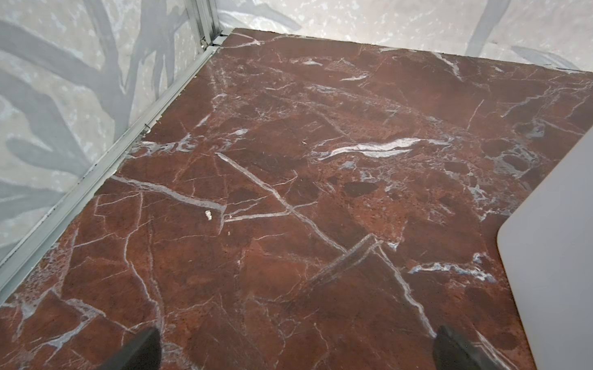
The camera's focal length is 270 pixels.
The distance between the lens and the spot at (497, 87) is 12.1 inches.
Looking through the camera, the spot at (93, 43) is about 11.1 inches away.
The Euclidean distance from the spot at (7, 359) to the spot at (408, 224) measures 10.2 inches.
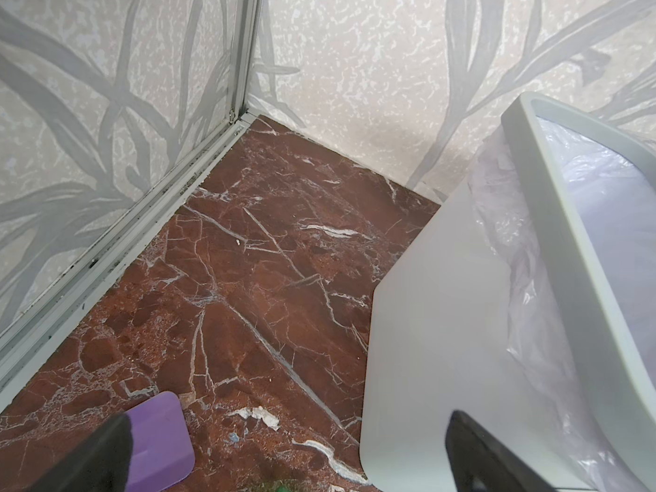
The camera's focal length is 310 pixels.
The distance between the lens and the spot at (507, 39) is 19.4 inches.
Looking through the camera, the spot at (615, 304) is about 6.2 inches away.
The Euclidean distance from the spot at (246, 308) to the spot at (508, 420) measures 11.2 inches.
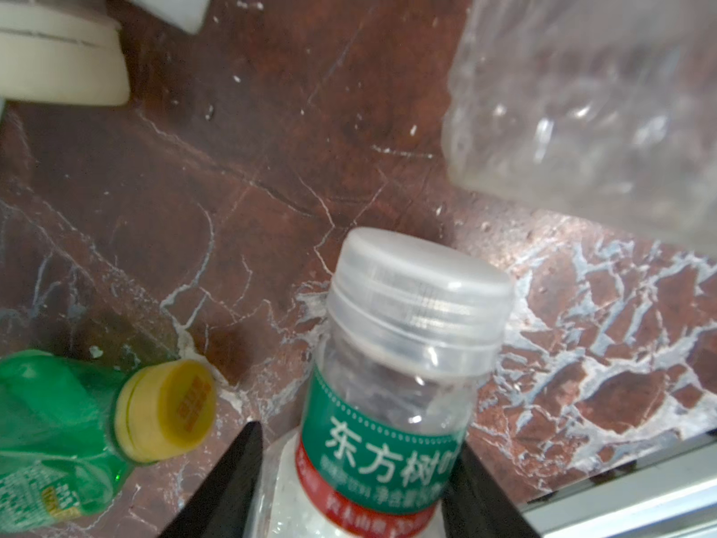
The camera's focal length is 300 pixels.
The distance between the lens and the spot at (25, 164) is 4.2 inches.
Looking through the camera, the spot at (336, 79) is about 3.4 inches away.
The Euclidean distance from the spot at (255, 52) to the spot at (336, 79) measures 1.0 inches.
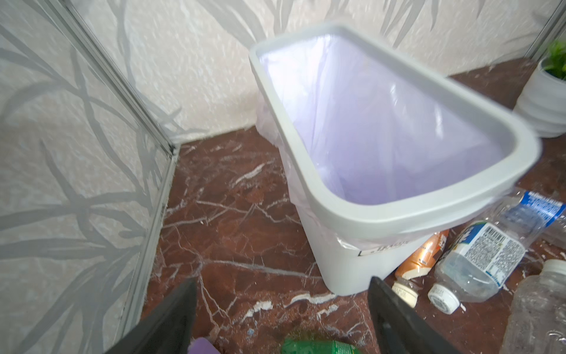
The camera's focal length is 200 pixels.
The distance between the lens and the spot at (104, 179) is 17.0 inches.
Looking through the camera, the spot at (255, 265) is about 14.6 inches away.
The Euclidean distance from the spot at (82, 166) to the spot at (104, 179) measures 1.9 inches.
